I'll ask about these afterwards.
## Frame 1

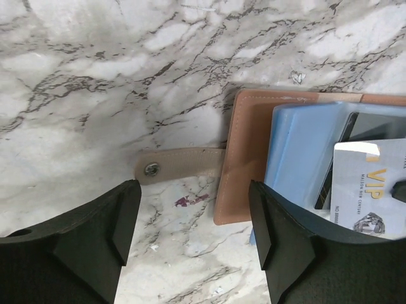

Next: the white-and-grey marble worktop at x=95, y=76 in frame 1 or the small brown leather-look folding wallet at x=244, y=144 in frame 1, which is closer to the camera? The white-and-grey marble worktop
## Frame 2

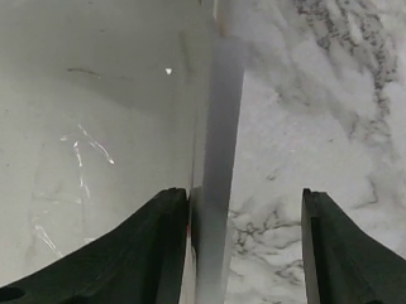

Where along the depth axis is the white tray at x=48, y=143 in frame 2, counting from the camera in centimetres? About 18.0 cm
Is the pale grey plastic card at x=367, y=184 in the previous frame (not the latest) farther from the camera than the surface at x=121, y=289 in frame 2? Yes
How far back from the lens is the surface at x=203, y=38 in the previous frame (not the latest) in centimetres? About 13.3 cm
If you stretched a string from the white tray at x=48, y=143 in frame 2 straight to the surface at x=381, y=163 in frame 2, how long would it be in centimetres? About 13.3 cm
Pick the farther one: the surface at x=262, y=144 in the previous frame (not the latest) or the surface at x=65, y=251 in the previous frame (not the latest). The surface at x=262, y=144 in the previous frame (not the latest)
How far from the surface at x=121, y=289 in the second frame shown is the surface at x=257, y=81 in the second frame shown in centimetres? About 11.0 cm
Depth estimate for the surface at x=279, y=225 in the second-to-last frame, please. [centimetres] About 9.3 cm
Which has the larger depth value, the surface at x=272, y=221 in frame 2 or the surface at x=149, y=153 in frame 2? The surface at x=272, y=221 in frame 2
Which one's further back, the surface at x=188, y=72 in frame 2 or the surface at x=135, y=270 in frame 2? The surface at x=188, y=72 in frame 2
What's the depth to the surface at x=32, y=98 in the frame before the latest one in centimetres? About 12.4 cm
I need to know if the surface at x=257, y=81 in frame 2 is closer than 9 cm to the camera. No
